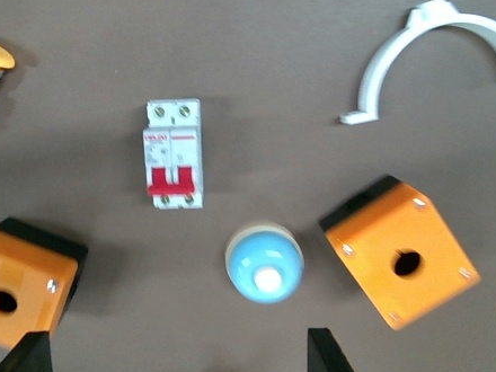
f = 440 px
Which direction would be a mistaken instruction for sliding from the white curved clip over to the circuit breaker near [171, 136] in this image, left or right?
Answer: Right.
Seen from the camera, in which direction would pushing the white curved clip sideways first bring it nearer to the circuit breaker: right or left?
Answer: Left.
